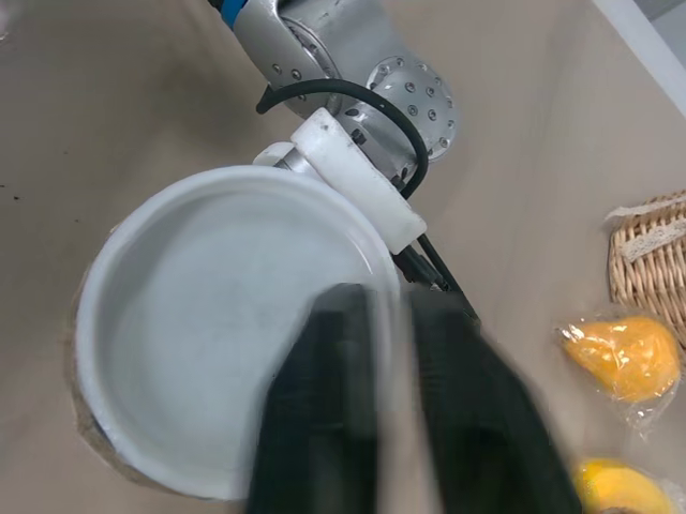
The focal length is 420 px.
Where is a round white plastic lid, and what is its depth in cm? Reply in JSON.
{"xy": [200, 288], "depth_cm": 9.9}
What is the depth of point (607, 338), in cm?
34.0
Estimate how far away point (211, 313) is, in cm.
9.9
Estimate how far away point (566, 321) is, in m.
0.37
